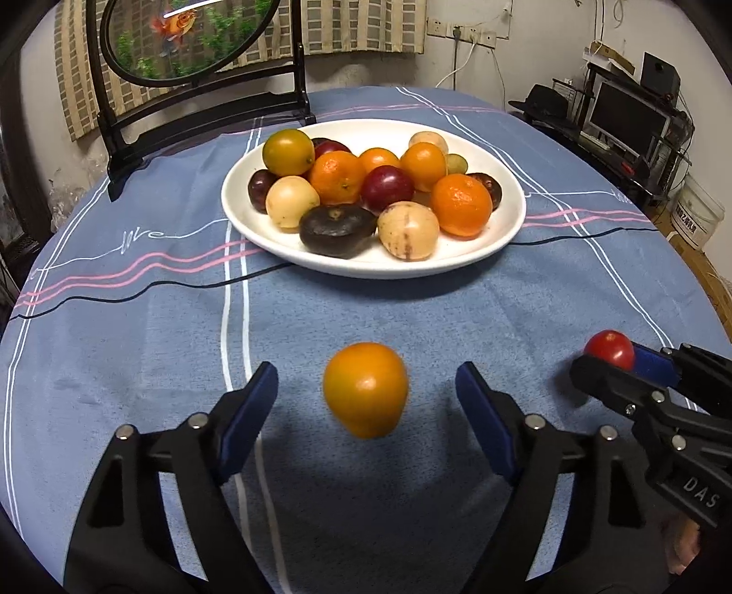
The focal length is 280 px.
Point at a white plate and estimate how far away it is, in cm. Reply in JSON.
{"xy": [359, 135], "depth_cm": 29.2}
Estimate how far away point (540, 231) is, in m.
0.211
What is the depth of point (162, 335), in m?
0.145
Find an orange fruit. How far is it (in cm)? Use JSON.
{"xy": [364, 380], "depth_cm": 10.6}
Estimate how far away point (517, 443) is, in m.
0.062
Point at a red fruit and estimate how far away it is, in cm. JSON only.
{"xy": [387, 184], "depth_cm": 18.5}
